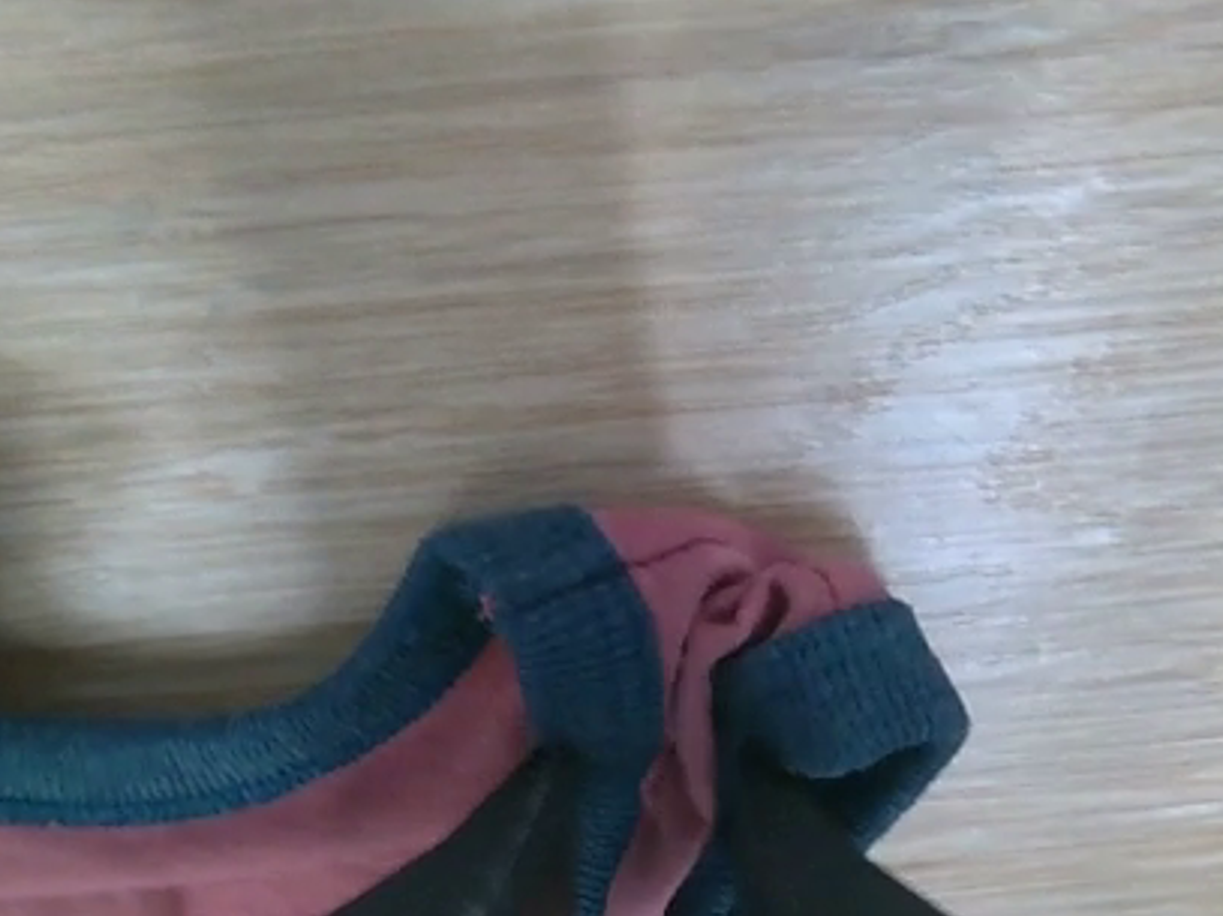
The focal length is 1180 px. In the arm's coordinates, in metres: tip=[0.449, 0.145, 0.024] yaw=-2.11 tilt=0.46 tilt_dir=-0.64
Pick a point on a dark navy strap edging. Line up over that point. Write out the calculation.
Dark navy strap edging: pixel (848, 701)
Where the gripper would land: (646, 774)
Error right in the image ~ 0.023 m
Error up in the image ~ 0.016 m
Image right, in the arm's axes = (cos(yaw), sin(yaw)) = (cos(-2.11), sin(-2.11)) = (-0.513, -0.858)
Image up, in the arm's axes = (-sin(yaw), cos(yaw)) = (0.858, -0.513)
Move = error right * image right + error up * image up = 0.023 * (-0.513, -0.858) + 0.016 * (0.858, -0.513) = (0.002, -0.028) m
Goal = tip + move = (0.449, 0.145) + (0.002, -0.028) = (0.451, 0.117) m
Distance to move = sqrt(0.002**2 + (-0.028)**2) = 0.028 m
Already lined up (within 0.02 m)? 0.028 >= 0.02, so no
